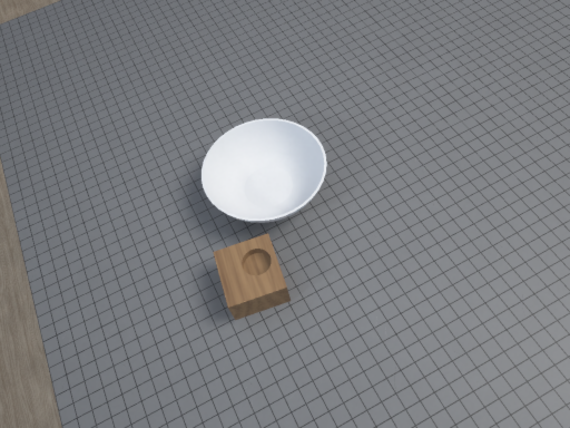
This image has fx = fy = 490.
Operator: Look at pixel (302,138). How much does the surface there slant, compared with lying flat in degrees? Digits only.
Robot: 63
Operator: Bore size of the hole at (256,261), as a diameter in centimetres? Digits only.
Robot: 3
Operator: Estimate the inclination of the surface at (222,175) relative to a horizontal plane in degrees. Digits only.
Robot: 49
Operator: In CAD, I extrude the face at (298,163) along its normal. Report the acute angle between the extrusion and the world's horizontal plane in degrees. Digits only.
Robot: 52
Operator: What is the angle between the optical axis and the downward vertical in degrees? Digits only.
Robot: 32
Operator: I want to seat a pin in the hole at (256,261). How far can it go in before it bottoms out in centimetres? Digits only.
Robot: 1
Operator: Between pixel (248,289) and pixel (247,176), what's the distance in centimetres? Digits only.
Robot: 19
